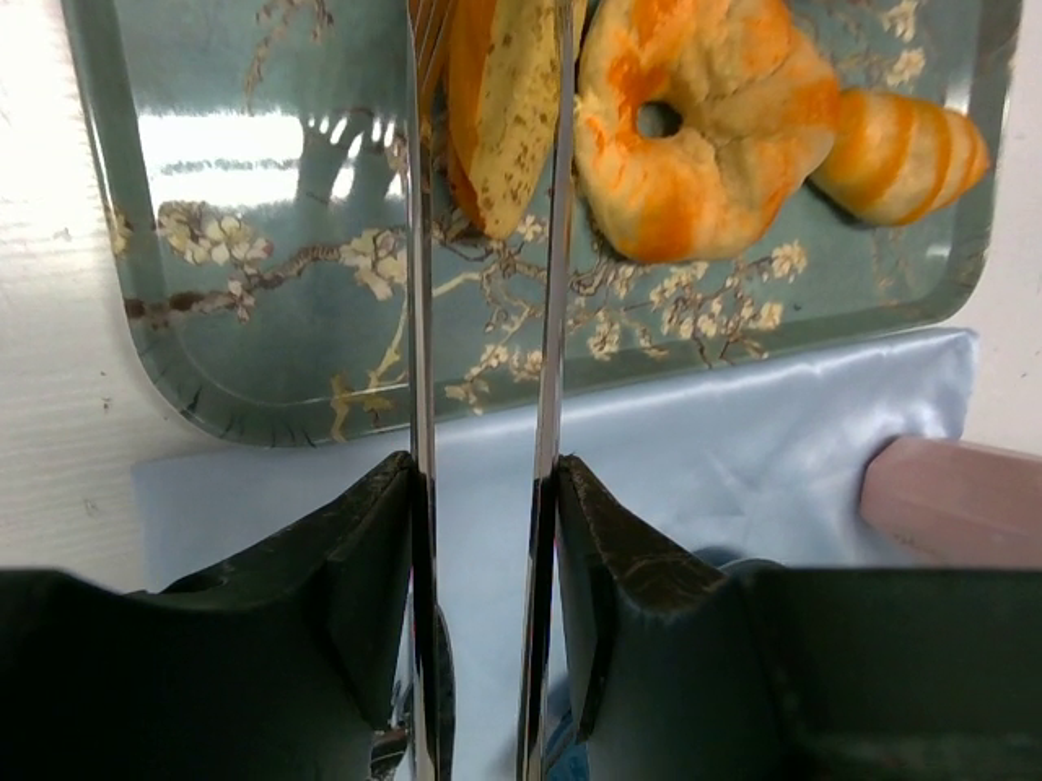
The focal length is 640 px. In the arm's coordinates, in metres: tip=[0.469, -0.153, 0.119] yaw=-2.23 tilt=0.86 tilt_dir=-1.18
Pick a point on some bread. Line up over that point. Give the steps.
Bread: at (507, 114)
Going straight down, the gripper lands at: (365, 406)
Gap right in the picture ≈ 0.038 m
Gap up in the picture ≈ 0.095 m
Picture right, in the arm's axes = (cos(yaw), sin(yaw)) = (cos(-2.23), sin(-2.23)) = (-0.612, -0.790)
Picture up, in the arm's axes = (-sin(yaw), cos(yaw)) = (0.790, -0.612)
Move = gap right × picture right + gap up × picture up = 0.038 × (-0.612, -0.790) + 0.095 × (0.790, -0.612) = (0.052, -0.088) m
Goal = tip + move = (0.469, -0.153) + (0.052, -0.088) = (0.521, -0.241) m
Length of the move = √(0.052² + (-0.088)²) = 0.102 m
Lined up already (within 0.02 m)? 0.102 ≥ 0.02, so no
